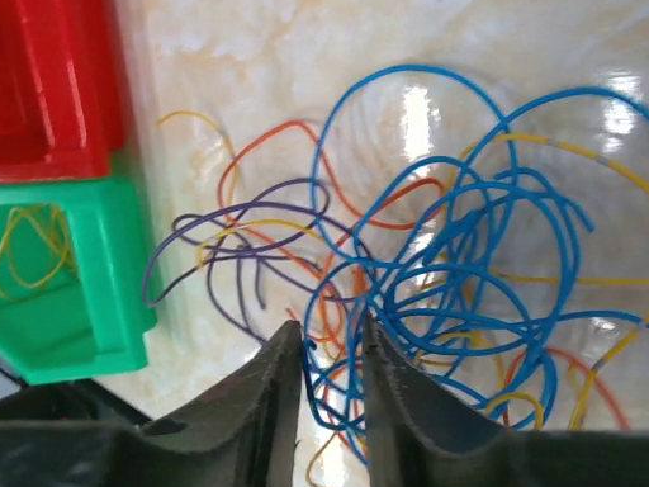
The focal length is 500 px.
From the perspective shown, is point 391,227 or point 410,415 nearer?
point 410,415

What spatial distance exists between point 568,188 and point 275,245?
5.26 inches

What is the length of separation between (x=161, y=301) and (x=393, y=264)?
0.199m

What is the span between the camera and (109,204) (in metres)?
0.276

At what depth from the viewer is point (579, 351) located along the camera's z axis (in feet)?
0.493

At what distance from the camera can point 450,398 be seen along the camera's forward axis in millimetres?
88

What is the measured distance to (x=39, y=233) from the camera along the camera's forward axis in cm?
39.6

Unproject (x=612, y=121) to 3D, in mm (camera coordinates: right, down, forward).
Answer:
(76, -32, 128)

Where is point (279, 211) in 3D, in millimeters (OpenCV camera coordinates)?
(-20, -15, 227)

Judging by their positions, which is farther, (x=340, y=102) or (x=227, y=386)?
(x=340, y=102)

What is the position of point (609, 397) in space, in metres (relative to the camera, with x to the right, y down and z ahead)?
(0.088, 0.048, 0.148)

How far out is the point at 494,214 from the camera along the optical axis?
156 mm

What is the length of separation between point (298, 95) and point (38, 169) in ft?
0.497

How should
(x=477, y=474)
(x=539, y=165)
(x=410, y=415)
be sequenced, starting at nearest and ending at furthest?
(x=477, y=474) → (x=410, y=415) → (x=539, y=165)

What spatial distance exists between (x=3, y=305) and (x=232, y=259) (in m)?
0.224

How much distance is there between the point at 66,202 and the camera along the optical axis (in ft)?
0.883

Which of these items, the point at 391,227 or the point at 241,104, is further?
the point at 241,104

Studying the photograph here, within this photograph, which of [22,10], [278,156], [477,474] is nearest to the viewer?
[477,474]

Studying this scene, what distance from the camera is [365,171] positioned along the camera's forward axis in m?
0.188

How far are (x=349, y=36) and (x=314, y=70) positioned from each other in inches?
0.81

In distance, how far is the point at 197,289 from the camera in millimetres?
295

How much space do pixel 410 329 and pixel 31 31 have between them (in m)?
0.226

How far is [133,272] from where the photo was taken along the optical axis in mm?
298
